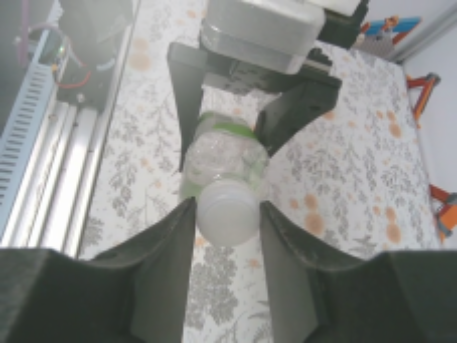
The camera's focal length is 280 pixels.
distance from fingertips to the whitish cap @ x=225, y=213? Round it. Approximately 1 centimeter
